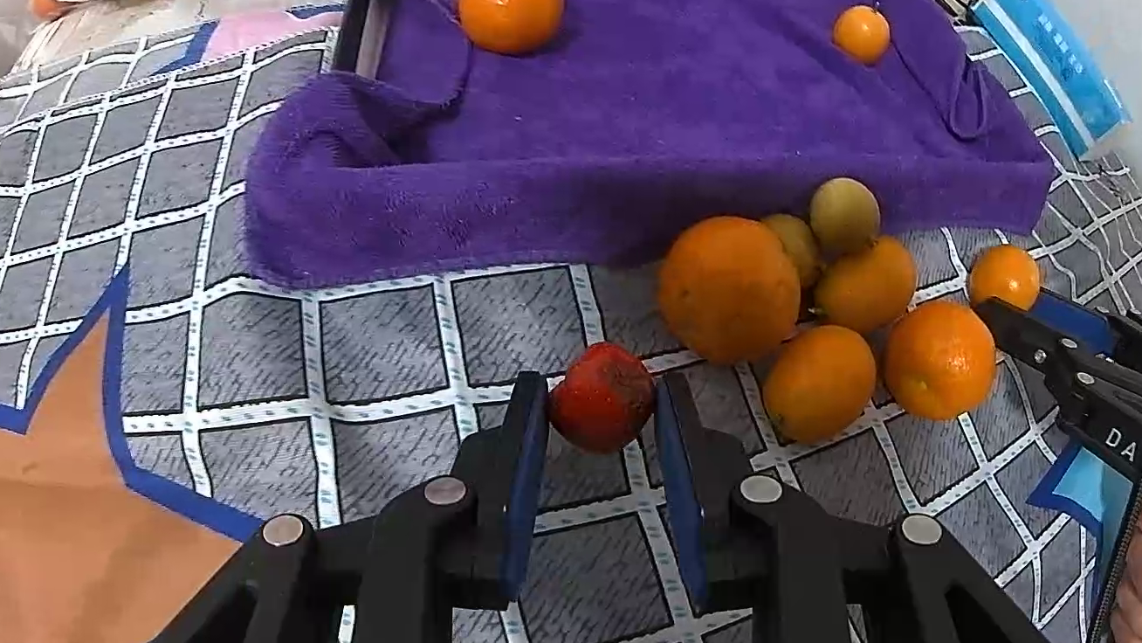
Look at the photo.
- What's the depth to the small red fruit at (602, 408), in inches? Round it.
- 4 in.
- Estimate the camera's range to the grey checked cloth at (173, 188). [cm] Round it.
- 15 cm.
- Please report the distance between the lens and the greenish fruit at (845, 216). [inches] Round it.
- 6 in.
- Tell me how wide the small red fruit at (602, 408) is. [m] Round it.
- 0.02 m.
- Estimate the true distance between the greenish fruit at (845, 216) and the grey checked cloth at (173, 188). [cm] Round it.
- 23 cm.
